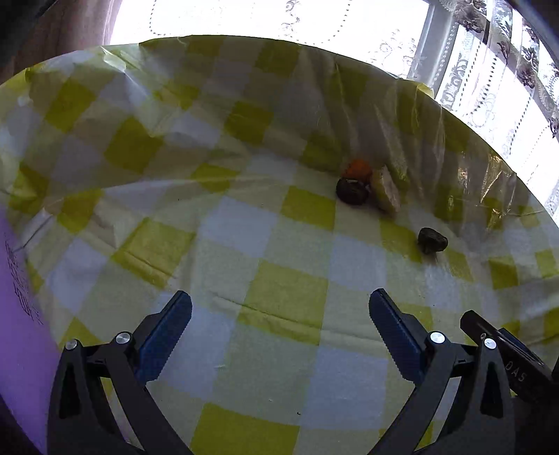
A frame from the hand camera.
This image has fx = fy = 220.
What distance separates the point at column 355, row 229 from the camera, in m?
That's 0.221m.

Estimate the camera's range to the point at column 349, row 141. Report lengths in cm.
The camera is 27.7cm from the point at column 349, row 141.

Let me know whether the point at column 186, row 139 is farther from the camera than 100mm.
Yes.

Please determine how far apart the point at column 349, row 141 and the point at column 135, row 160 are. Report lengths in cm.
Close to 27.9cm.

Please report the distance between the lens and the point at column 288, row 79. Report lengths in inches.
It's 9.4in away.

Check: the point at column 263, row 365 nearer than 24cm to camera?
Yes.

